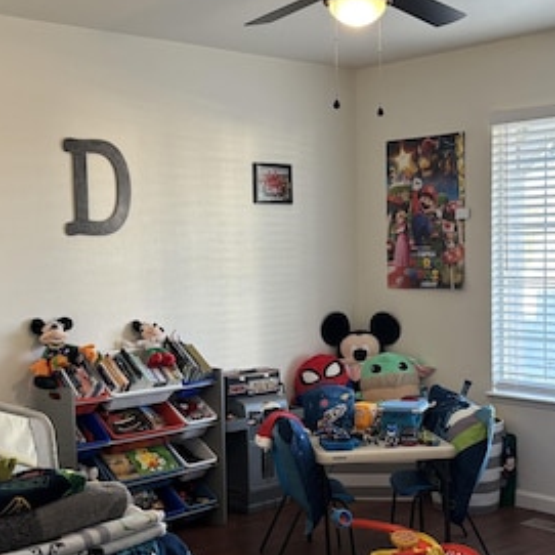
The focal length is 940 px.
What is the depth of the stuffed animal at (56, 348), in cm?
465.2
